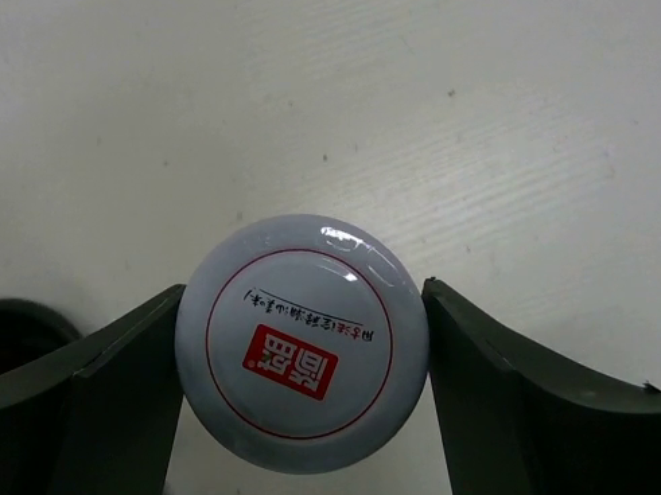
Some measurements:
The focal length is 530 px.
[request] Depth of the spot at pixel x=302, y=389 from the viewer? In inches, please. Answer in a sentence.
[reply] From the viewpoint of this photo, the spot at pixel x=302, y=389 is 4.5 in away.
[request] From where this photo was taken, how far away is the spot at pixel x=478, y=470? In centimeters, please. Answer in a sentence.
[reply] Measured from the camera, the spot at pixel x=478, y=470 is 10.0 cm away.
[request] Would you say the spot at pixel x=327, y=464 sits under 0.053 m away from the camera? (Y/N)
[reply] N
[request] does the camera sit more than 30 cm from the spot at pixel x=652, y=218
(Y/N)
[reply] N
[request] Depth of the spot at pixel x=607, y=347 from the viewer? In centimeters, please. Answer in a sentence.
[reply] Looking through the camera, the spot at pixel x=607, y=347 is about 21.4 cm away.
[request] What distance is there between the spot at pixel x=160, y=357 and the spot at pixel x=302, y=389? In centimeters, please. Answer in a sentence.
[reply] Taking depth into account, the spot at pixel x=160, y=357 and the spot at pixel x=302, y=389 are 3.2 cm apart.
